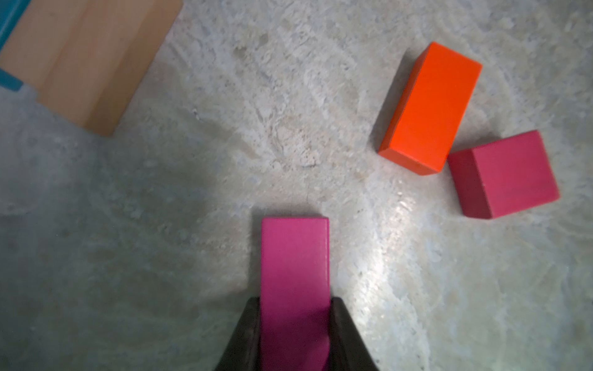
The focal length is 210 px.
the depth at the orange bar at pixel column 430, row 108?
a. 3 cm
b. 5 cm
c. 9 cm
c
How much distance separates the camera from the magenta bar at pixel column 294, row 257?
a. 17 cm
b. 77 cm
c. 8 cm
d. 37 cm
c
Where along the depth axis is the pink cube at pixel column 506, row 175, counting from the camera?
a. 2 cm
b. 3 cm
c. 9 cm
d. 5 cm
c
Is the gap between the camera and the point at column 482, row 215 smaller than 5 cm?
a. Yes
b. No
b
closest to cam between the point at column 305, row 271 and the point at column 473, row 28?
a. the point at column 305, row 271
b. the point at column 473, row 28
a
